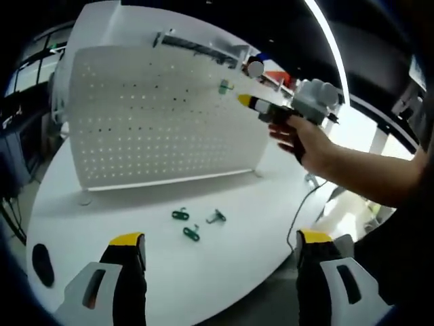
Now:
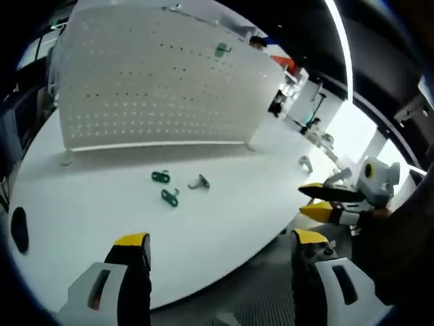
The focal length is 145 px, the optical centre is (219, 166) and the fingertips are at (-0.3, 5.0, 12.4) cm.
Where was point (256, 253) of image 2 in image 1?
[273, 272]
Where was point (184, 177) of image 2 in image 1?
[202, 213]
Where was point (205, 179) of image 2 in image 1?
[221, 213]
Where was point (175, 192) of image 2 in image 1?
[195, 228]
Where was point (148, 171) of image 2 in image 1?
[167, 210]
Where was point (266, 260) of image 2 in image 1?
[282, 276]
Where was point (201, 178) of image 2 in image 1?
[217, 212]
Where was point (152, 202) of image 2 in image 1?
[175, 238]
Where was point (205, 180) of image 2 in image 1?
[221, 214]
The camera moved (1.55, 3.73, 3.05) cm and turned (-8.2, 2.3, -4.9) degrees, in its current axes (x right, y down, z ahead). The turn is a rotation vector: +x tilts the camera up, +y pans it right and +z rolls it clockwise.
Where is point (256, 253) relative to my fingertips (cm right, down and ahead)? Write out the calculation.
In image 1: (273, 272)
Lens distortion: too large to triangulate
Depth by eye: about 26.3 cm
Right of the camera: about 8.1 cm
Down from the camera: about 18.8 cm
Offset = (right, down, depth) - fingertips = (8.1, 18.8, 26.3) - (-0.3, 5.0, 12.4) = (8.4, 13.8, 13.9) cm
Would closing now pinch that exact spot? no
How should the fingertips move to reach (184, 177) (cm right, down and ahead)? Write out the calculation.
In image 1: (202, 213)
Lens distortion: too large to triangulate
Depth by eye: about 35.4 cm
Right of the camera: about -8.6 cm
Down from the camera: about 2.9 cm
Offset = (right, down, depth) - fingertips = (-8.6, 2.9, 35.4) - (-0.3, 5.0, 12.4) = (-8.3, -2.1, 23.0) cm
Would closing now pinch that exact spot? no
